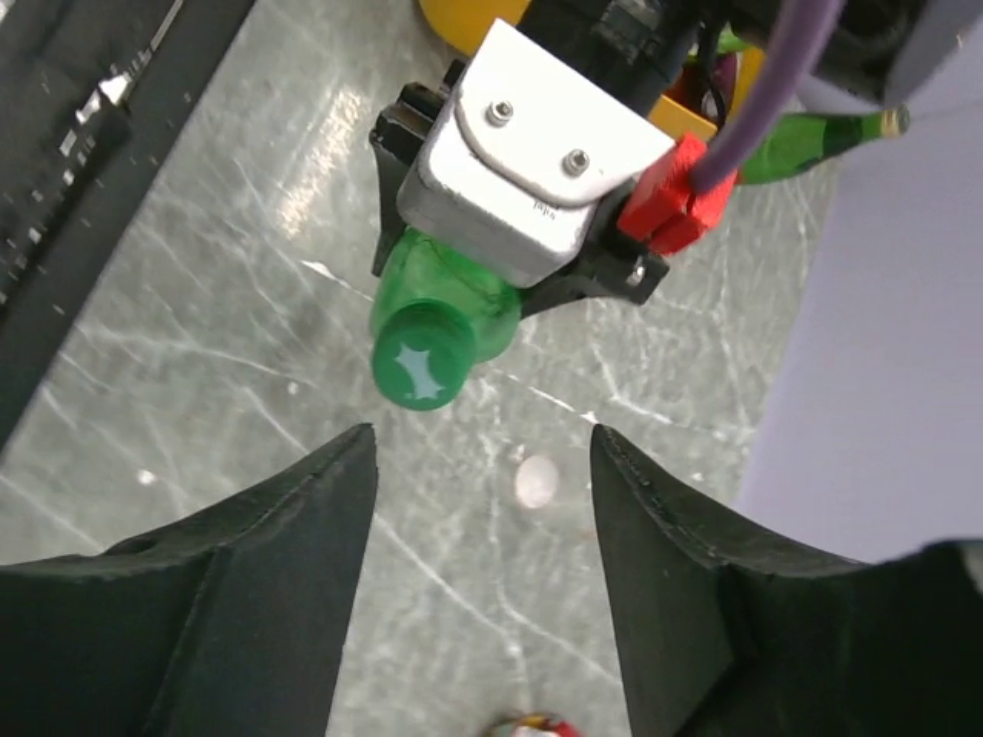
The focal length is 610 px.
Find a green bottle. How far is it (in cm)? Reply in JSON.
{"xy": [446, 313], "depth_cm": 19.8}
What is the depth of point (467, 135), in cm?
12.9
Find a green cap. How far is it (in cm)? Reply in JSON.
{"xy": [424, 353], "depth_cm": 18.2}
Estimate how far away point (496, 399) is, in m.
0.54
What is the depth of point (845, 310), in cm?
77.3
